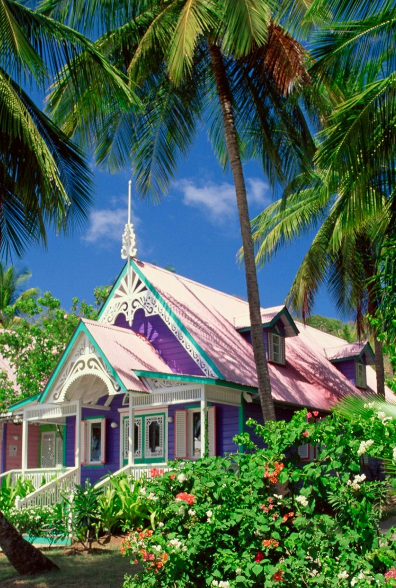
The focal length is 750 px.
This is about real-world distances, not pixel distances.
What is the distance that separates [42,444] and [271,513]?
2387 centimetres

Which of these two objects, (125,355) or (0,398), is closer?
(125,355)

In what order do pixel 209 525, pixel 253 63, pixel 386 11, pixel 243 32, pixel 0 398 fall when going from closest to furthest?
pixel 209 525, pixel 386 11, pixel 243 32, pixel 253 63, pixel 0 398

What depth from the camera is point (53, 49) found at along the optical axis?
37.4 feet

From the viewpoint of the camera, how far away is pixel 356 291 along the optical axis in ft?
79.7

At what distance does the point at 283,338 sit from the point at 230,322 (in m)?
1.85

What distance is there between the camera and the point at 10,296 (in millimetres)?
46157

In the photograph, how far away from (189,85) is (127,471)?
9366 mm

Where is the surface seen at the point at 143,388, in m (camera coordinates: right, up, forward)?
(-1.40, -2.38, 19.65)

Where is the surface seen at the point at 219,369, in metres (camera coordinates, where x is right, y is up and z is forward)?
(0.56, -1.91, 19.53)

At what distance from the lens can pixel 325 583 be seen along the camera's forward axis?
522 cm

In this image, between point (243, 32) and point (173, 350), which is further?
point (173, 350)

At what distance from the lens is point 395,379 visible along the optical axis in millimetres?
5545

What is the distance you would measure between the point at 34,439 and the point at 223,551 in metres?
24.7

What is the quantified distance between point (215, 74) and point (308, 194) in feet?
27.8

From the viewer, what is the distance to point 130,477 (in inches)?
716

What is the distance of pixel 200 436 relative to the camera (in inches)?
789

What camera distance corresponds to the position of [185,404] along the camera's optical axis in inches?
842

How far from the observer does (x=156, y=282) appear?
22137mm

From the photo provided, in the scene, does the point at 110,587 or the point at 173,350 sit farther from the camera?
the point at 173,350

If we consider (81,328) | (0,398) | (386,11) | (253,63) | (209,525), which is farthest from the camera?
(0,398)

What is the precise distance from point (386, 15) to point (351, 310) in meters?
17.0

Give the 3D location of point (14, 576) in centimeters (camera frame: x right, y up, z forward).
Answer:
(-291, -446, 1260)
